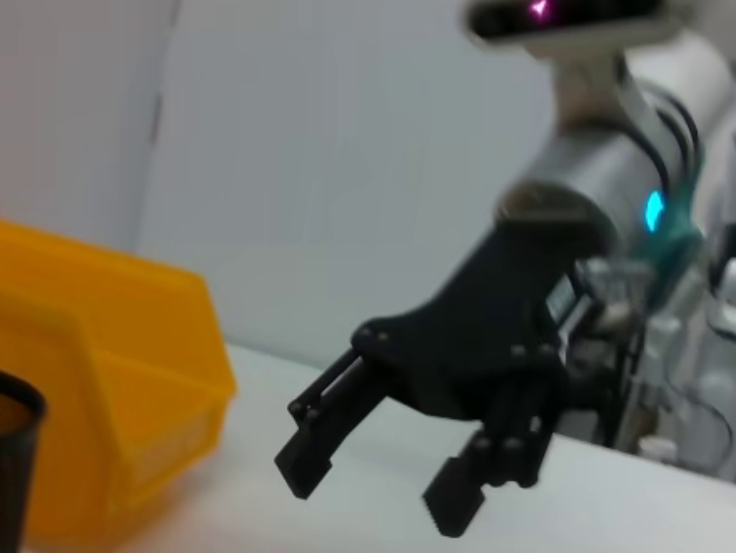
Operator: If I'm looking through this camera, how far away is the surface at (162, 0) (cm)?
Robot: The depth is 86.6 centimetres.
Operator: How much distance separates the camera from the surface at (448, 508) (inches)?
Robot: I'd say 14.6 inches.
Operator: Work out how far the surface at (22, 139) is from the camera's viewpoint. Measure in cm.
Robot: The camera is 70.9 centimetres from the surface at (22, 139).
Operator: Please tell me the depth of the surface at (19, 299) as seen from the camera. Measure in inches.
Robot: Around 17.8 inches.
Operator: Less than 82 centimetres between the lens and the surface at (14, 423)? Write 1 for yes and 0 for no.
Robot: 1
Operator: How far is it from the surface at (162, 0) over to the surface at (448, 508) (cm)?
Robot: That's roughly 62.2 centimetres.
